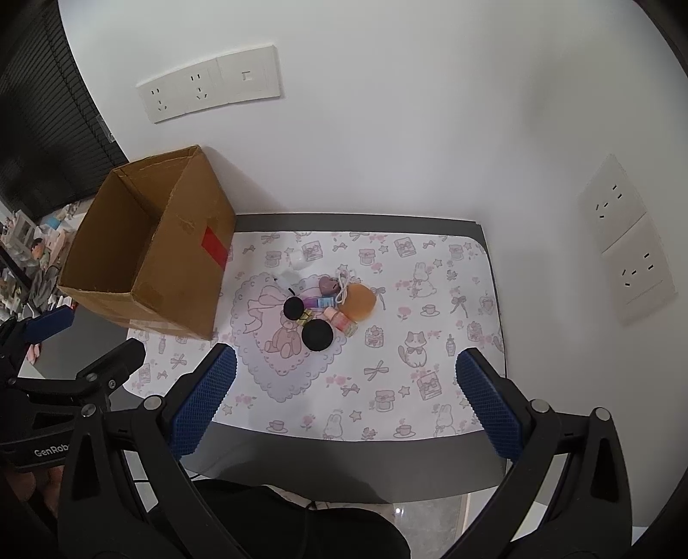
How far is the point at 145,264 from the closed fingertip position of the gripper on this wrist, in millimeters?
299

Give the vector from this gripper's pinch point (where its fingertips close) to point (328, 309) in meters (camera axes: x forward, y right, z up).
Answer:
(0.327, -0.025, -0.027)

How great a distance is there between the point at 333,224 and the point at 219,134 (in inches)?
11.78

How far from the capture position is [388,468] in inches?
13.62

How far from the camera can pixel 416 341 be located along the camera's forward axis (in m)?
0.445

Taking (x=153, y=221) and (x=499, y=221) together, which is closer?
(x=499, y=221)

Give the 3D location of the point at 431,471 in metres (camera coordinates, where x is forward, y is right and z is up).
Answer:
(0.337, 0.150, -0.335)

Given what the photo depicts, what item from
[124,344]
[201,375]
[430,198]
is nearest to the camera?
[201,375]

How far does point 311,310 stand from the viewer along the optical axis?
0.478m

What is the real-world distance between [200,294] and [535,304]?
0.563 metres

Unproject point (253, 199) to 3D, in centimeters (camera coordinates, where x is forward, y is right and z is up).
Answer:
(54.3, -19.3, 16.0)

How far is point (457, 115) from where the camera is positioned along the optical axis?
0.336m

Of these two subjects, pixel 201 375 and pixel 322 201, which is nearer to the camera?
pixel 201 375

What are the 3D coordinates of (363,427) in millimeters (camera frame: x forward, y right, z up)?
(381, 35, -253)

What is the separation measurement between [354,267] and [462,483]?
46.5 centimetres

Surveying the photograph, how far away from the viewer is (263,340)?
1.488 ft

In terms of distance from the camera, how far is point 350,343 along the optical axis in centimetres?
44.8

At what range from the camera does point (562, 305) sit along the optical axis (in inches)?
10.72

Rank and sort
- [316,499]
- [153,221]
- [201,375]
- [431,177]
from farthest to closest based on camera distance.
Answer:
1. [153,221]
2. [431,177]
3. [316,499]
4. [201,375]

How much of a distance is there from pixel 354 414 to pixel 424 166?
0.448 m

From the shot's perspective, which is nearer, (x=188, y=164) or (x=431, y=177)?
(x=188, y=164)

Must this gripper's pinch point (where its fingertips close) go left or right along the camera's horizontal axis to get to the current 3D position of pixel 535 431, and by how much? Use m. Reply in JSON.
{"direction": "right", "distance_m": 0.057}

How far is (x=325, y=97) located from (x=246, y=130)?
5.74 inches

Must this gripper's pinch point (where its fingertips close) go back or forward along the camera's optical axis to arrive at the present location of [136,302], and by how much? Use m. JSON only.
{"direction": "forward", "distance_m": 0.140}

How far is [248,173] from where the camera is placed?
47.4cm

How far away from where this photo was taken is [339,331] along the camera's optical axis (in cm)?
45.7

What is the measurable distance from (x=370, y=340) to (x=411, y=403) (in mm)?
132
